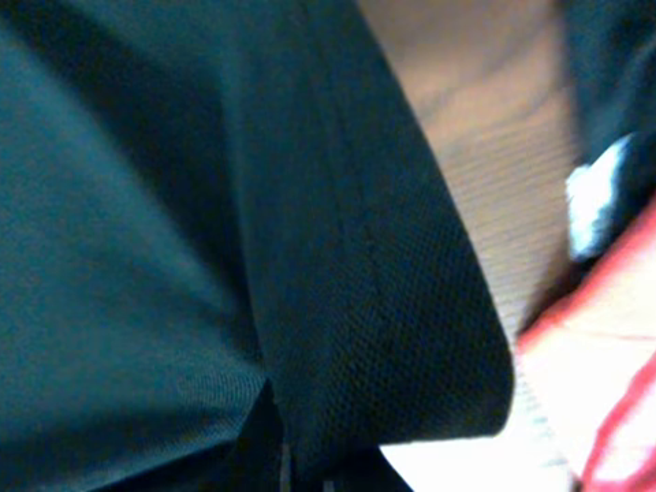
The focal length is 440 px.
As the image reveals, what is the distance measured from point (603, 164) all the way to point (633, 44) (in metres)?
0.04

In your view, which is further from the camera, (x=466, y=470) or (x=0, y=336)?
(x=466, y=470)

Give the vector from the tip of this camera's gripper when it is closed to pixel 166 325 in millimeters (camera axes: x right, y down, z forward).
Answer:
(-71, 3, 112)

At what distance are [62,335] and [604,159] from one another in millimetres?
255

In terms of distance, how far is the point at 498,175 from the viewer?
0.19 meters

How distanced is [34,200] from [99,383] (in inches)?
3.70

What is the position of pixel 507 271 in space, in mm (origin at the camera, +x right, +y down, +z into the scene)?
(81, 11, 204)

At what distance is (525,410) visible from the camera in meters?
0.22

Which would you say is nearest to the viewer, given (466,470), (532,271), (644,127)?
(644,127)

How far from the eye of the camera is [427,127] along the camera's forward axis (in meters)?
0.19

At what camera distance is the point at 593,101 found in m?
0.17

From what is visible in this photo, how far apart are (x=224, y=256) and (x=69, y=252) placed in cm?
7.8

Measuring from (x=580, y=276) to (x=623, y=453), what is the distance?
8.7 cm

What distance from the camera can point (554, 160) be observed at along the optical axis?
189mm

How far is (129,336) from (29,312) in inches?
2.07

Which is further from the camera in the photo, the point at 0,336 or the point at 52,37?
the point at 0,336

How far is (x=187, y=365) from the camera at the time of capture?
20.8cm

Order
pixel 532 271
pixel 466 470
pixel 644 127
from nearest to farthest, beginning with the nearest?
pixel 644 127 → pixel 532 271 → pixel 466 470

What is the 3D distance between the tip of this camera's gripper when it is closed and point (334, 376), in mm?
18

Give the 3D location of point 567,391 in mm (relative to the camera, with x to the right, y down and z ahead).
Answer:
(111, 68, 211)

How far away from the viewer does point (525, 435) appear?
228 mm

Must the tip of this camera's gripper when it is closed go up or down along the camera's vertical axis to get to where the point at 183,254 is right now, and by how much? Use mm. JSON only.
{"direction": "up", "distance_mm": 30}

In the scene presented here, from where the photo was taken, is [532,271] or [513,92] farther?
[532,271]

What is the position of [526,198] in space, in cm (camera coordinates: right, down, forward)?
(8.5, -2.0, 19.4)

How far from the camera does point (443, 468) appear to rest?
23.8 centimetres

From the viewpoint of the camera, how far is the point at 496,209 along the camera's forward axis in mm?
197

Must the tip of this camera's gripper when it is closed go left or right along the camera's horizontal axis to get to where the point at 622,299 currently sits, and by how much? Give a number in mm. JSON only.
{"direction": "right", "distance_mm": 123}
